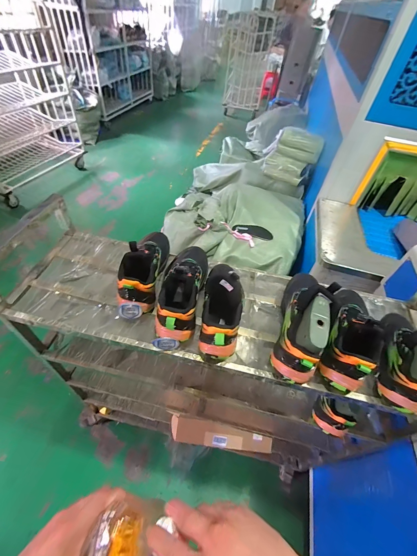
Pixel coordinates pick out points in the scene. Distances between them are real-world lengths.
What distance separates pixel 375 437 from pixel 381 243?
78.6cm

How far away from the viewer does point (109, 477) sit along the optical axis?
1.143 m

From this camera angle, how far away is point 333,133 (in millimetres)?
1628

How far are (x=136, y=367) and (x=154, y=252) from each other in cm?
35.4

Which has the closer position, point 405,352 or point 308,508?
point 405,352

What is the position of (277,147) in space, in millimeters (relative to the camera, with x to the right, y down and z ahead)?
(444, -839, 1640)

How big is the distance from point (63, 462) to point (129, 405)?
52.6cm

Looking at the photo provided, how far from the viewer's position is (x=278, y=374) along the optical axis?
0.525m

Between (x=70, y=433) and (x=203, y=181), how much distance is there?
180.5 cm

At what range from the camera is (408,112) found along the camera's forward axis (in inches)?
39.69

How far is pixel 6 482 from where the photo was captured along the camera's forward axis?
45.63 inches

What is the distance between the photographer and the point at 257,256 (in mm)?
1264

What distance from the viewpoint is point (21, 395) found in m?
1.363

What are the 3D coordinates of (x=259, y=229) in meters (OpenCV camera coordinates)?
(0.272, -0.259, 1.361)

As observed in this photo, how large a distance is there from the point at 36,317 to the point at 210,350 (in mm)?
392

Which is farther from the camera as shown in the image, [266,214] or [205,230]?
[266,214]

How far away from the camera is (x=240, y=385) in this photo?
0.724m

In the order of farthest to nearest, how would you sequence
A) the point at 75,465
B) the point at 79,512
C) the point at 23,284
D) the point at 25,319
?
the point at 75,465, the point at 23,284, the point at 25,319, the point at 79,512

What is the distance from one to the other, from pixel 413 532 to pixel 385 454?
0.156m

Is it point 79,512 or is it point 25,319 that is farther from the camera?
point 25,319

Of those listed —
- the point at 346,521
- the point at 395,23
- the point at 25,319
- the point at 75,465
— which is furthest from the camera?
the point at 75,465

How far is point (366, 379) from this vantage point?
562 millimetres

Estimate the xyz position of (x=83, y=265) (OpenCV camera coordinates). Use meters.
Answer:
(-0.335, -0.032, 0.687)
